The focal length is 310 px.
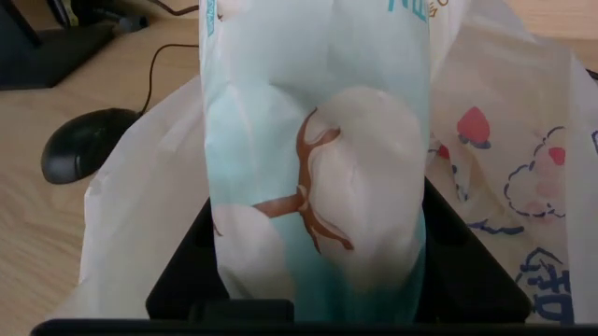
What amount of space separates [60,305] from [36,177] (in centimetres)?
14.7

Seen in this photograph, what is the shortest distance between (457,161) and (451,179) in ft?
0.05

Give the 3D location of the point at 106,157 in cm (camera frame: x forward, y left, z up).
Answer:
(27.8, 17.5, 1.0)

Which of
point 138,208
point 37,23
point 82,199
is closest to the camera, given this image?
point 138,208

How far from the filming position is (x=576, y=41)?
1.080 feet

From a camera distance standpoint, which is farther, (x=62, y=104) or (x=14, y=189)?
(x=62, y=104)

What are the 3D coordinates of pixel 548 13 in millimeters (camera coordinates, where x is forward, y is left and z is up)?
(323, -267, 165)

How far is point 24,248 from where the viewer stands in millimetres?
215

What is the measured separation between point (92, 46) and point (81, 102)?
16.9cm

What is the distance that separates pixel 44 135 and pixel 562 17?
1.836 feet

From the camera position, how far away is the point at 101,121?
11.59 inches

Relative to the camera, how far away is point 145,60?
448 millimetres

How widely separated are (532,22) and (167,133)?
1.299 ft

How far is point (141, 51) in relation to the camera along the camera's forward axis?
1.548 ft

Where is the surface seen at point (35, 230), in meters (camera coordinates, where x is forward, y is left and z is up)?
(0.227, 0.197, -0.046)

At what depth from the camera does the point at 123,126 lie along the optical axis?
30.1cm

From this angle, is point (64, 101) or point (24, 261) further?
point (64, 101)

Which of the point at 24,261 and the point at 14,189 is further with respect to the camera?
the point at 14,189

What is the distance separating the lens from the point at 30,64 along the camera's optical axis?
42.2 centimetres

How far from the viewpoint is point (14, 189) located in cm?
26.0

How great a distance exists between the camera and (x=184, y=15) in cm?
53.5

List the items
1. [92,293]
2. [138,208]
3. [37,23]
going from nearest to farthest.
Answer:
[92,293]
[138,208]
[37,23]

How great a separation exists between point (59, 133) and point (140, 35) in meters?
0.33
